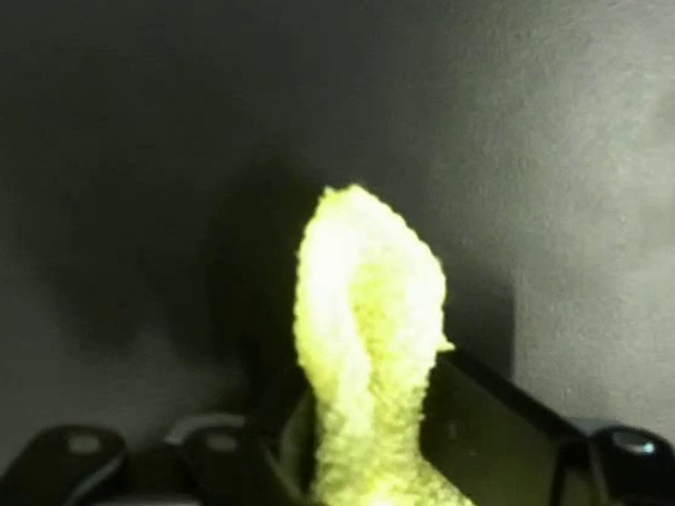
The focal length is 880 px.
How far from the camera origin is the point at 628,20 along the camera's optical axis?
169 mm

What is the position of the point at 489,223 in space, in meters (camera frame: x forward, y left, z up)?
(0.173, -0.028, 0.005)

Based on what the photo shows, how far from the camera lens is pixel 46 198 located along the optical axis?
0.156 m

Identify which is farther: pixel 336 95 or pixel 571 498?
pixel 336 95

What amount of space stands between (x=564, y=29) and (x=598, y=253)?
0.043 metres

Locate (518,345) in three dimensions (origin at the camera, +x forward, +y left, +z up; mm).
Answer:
(180, -35, -19)

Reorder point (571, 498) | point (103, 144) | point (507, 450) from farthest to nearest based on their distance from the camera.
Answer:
1. point (103, 144)
2. point (507, 450)
3. point (571, 498)

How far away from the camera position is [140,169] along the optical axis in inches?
6.23

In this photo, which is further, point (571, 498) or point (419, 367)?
point (419, 367)

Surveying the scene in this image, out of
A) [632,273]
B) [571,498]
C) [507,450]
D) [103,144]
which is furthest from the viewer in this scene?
[632,273]

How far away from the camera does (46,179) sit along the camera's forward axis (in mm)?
155

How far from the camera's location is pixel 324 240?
15.2cm

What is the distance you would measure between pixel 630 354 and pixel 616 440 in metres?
0.059

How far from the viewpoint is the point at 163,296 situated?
16.4 cm

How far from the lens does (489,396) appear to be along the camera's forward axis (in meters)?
0.141

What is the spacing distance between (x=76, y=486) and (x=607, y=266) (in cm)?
11.5

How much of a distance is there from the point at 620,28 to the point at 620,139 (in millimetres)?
20

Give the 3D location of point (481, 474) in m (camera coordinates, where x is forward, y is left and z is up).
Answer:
(0.127, -0.020, -0.031)

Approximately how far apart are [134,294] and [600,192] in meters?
0.091

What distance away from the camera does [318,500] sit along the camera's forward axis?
10.3cm

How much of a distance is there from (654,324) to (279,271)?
0.249ft

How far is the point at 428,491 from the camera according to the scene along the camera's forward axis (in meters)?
0.157

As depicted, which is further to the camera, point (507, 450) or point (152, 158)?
point (152, 158)
